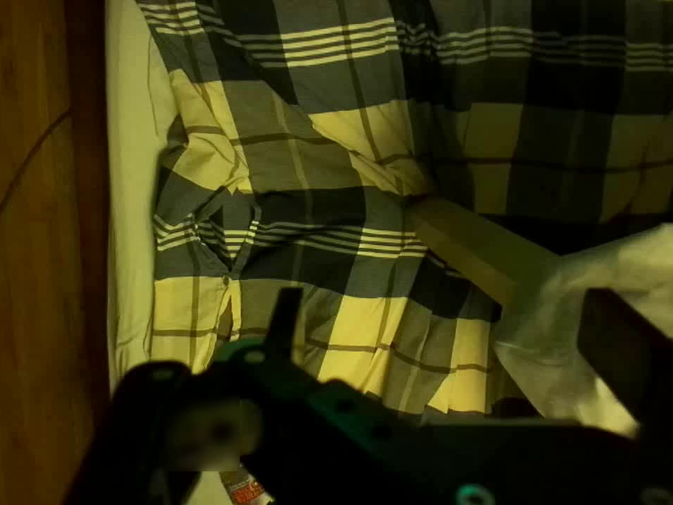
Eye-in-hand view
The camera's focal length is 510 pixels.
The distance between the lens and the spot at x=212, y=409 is 4in.
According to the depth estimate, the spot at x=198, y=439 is 4in from the camera.
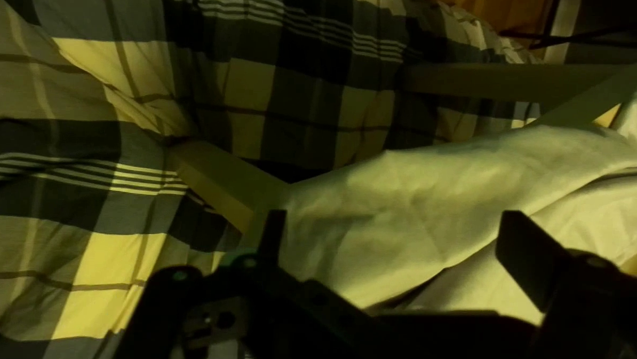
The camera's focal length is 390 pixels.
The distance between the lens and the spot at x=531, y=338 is 3in.
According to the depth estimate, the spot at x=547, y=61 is 82in from the camera.
